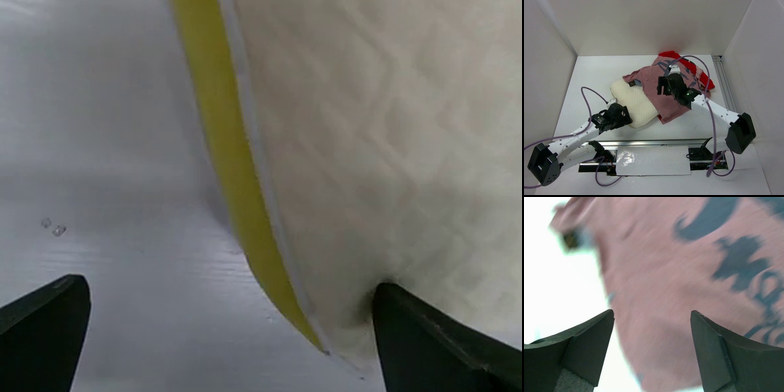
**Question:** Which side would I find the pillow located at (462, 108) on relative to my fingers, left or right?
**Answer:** right

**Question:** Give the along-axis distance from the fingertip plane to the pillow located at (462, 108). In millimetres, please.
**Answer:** 30

